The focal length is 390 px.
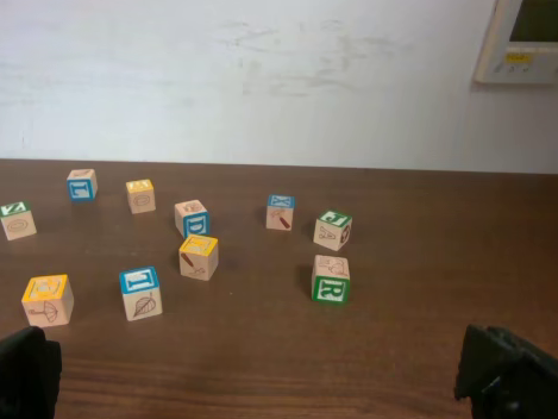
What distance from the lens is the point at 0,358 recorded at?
0.07 meters

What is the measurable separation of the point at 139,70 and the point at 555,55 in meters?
0.57

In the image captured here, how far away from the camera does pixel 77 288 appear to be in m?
0.34

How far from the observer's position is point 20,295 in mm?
331

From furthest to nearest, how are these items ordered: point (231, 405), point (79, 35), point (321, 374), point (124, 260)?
point (79, 35), point (124, 260), point (321, 374), point (231, 405)

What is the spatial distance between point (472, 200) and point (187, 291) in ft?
1.36

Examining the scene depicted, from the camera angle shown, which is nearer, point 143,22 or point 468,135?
point 143,22

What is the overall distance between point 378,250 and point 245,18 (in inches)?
13.78

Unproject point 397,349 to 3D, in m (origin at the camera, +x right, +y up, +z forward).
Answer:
(0.094, -0.111, 0.318)

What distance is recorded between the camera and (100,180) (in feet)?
1.78

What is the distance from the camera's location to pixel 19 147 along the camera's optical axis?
22.67 inches

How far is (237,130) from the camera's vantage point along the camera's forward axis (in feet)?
1.94

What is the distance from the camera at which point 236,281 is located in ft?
1.22

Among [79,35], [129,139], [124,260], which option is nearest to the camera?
[124,260]

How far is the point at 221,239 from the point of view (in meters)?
0.43

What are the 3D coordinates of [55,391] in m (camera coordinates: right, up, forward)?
(-0.050, -0.041, 0.081)

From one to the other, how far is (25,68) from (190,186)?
298 mm

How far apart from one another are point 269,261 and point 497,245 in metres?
0.26

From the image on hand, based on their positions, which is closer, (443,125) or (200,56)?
(200,56)

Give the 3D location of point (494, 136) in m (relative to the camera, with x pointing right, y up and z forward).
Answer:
(0.324, 0.111, 0.618)

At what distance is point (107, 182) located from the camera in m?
0.54

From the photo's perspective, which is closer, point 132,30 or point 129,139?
point 132,30

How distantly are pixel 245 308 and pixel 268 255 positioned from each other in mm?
82
